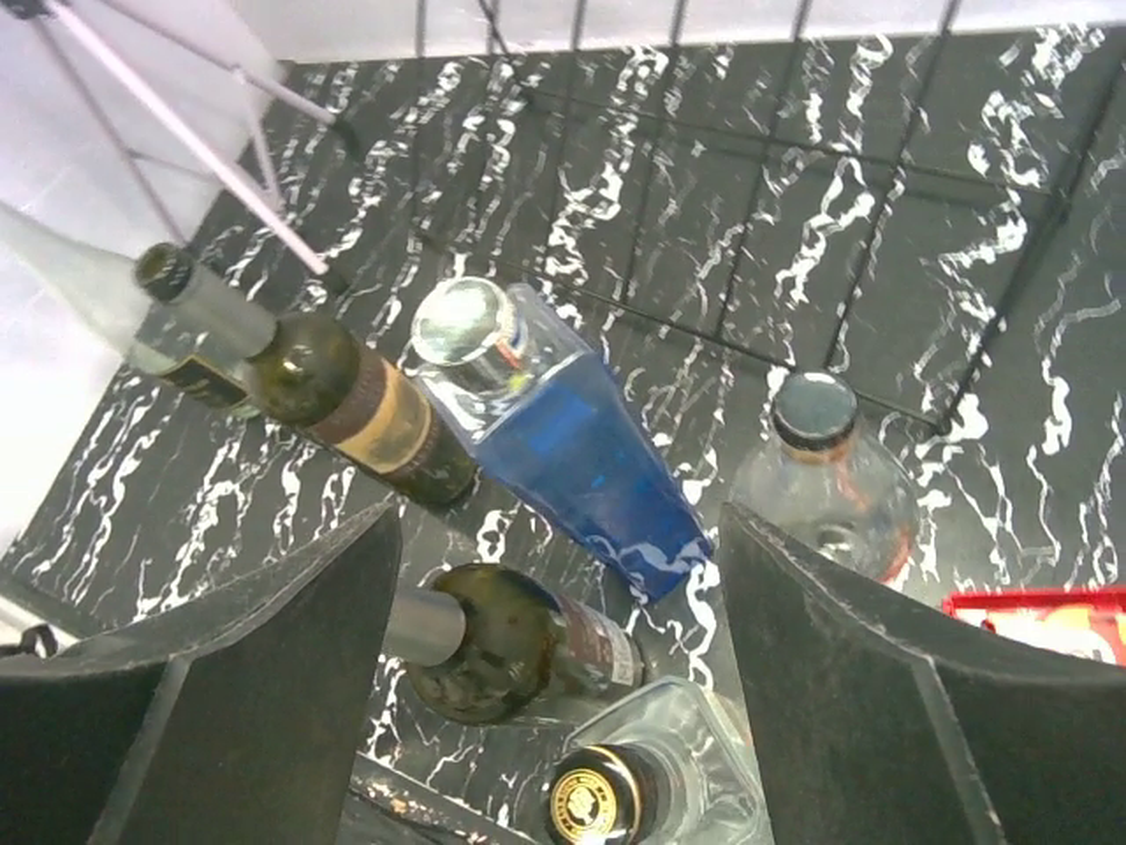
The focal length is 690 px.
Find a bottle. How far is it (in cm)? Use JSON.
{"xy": [533, 404], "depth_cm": 24.8}
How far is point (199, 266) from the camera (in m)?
0.340
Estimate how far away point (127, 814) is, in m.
0.060
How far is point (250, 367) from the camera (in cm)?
40.8
